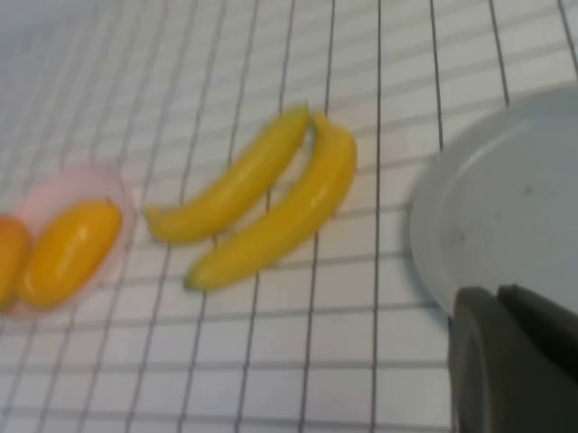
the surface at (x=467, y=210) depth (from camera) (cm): 37.5
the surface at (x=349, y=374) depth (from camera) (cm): 36.8
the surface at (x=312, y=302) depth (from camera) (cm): 40.4
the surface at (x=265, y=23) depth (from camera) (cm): 59.3
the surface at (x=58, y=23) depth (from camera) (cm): 84.3
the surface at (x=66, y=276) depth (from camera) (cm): 49.4
